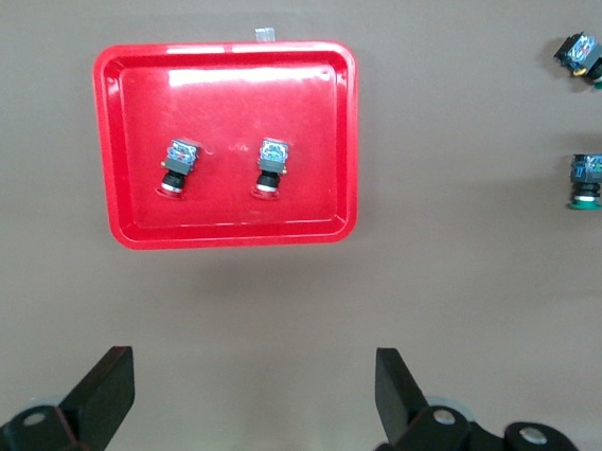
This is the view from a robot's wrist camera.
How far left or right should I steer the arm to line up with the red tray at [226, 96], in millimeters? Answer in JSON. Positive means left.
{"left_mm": 64}
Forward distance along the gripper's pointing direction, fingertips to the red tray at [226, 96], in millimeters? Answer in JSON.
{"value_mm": 396}
